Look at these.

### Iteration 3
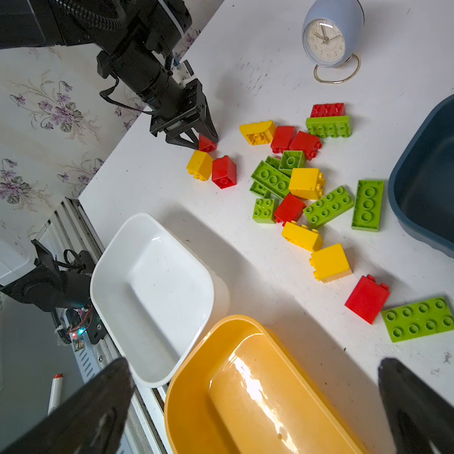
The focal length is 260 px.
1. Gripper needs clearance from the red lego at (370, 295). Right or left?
Left.
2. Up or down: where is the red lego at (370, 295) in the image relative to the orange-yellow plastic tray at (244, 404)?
Up.
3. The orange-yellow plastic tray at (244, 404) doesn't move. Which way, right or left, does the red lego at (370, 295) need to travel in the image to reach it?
Left.
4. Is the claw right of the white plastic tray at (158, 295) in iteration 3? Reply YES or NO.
YES.
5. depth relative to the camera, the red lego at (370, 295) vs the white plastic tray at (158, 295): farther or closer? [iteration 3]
Closer.

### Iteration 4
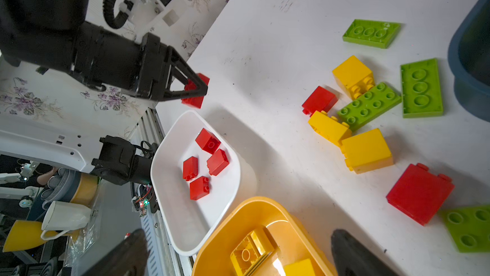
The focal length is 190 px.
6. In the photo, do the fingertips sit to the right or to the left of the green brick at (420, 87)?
Left.
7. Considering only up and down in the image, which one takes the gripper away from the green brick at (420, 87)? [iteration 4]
Down.
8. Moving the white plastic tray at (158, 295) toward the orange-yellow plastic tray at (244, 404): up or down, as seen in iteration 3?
Down.
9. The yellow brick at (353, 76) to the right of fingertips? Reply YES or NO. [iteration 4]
YES.
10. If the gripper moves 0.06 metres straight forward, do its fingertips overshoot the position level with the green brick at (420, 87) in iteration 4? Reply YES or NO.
NO.
